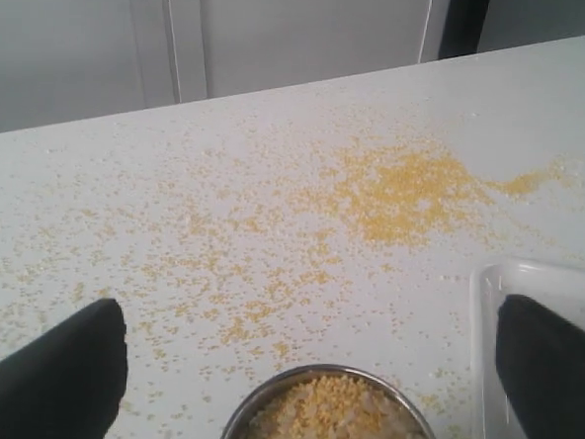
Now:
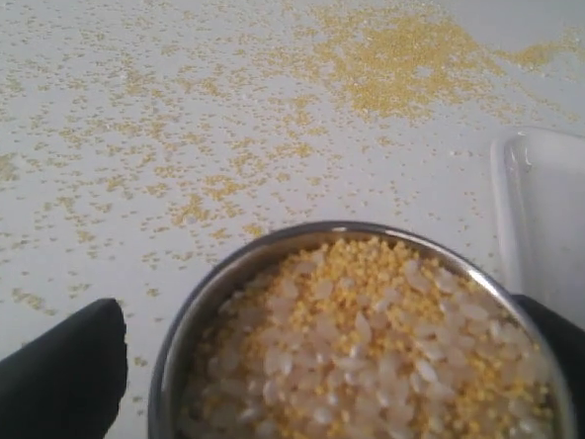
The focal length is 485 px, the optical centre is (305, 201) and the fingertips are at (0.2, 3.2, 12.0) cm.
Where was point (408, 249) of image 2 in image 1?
[365, 383]
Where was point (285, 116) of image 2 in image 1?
[308, 247]
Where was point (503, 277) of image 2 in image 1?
[471, 389]
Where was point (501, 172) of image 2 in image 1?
[477, 297]
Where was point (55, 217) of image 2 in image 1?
[139, 338]
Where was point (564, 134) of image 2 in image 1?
[533, 262]
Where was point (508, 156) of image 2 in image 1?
[484, 283]
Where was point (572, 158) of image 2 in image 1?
[541, 282]
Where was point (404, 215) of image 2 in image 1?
[399, 333]
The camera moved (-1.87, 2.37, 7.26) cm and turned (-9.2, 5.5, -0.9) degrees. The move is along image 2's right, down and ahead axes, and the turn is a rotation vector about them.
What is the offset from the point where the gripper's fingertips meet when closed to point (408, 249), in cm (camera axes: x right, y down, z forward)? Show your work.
Same point in image 1: (365, 383)
Lens distortion: small
Without the rotation = (365, 383) rotated by (9.2, -5.5, 0.9) degrees = (314, 298)
Disparity in x = 314 - 408 = -94 px
Pixels from centre = 314 - 305 = 9 px
Depth = (focal length · move right - pixels from centre · move ahead) / disparity = (485 · (-1.87) - 9 · 7.26) / (-94) = (-906.95 - 65.34) / (-94) = -972.29 / (-94) = 10.3 cm
Right of the camera = (x - centre x) · depth / focal length = (408 - 305) · 10.3 / 485 = 2.2 cm
Down from the camera = (y - centre y) · depth / focal length = (249 - 201) · 10.3 / 485 = 1.0 cm
From the fingertips = (right, down, depth) - fingertips = (2.2, 1.0, 10.3) - (0.2, 3.2, 12.0) = (2.0, -2.2, -1.7) cm
Would closing now pinch that exact spot? no
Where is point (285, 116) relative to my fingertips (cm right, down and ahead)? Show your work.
Same point in image 1: (308, 247)
Lens distortion: small
Without the rotation = (308, 247) rotated by (9.2, -5.5, 0.9) degrees = (261, 169)
Disparity in y = 169 - 116 = 53 px
Pixels from centre = 169 - 201 = -32 px
Depth = (focal length · move down - pixels from centre · move ahead) / disparity = (485 · 2.37 - (-32) · 7.26) / 53 = (1149.45 - (-232.32)) / 53 = 1381.77 / 53 = 26.1 cm
Right of the camera = (x - centre x) · depth / focal length = (285 - 305) · 26.1 / 485 = -1.1 cm
Down from the camera = (y - centre y) · depth / focal length = (116 - 201) · 26.1 / 485 = -4.6 cm
From the fingertips = (right, down, depth) - fingertips = (-1.1, -4.6, 26.1) - (0.2, 3.2, 12.0) = (-1.3, -7.8, 14.1) cm
Would closing now pinch that exact spot? no
